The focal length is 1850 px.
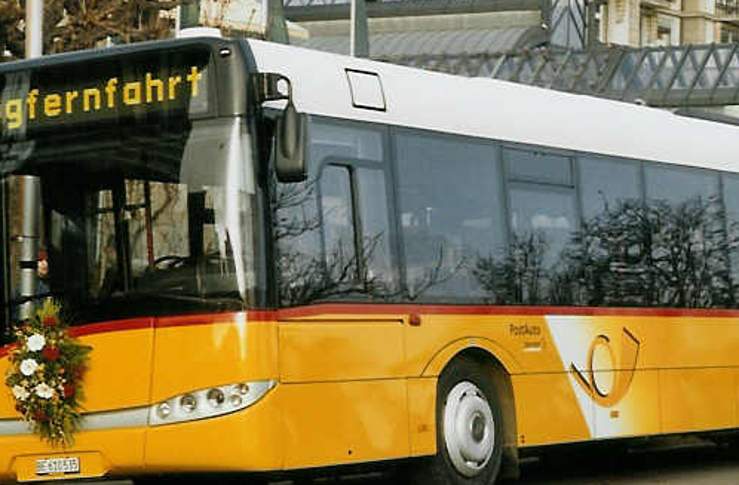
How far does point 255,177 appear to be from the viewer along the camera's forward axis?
11.1m

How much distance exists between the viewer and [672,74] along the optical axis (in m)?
41.5

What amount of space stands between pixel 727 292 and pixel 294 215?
5.93 m

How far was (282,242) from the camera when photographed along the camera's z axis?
37.1 feet

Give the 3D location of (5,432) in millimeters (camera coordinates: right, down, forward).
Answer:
(-2276, 1188, 11631)

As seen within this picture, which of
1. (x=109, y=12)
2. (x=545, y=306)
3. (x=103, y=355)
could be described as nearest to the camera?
(x=103, y=355)

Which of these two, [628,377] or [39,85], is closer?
[39,85]

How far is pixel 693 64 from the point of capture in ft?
134

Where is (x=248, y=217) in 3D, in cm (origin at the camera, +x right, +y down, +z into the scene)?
(-72, -15, 1108)

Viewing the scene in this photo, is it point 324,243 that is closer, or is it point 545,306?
point 324,243

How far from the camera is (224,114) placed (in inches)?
438

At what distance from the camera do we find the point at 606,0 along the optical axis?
5386 cm

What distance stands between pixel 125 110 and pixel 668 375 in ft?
19.1

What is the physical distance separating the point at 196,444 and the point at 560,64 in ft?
110

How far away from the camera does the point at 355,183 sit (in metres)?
12.0

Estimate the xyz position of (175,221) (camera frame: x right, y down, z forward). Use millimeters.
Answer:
(-1167, -125, 11210)

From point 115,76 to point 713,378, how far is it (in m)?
6.64

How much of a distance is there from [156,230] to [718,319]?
253 inches

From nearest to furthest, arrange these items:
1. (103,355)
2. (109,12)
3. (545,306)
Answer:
(103,355) < (545,306) < (109,12)

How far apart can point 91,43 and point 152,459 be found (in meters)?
13.8

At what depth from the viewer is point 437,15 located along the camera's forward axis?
1806 inches

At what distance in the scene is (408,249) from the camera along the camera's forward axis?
490 inches
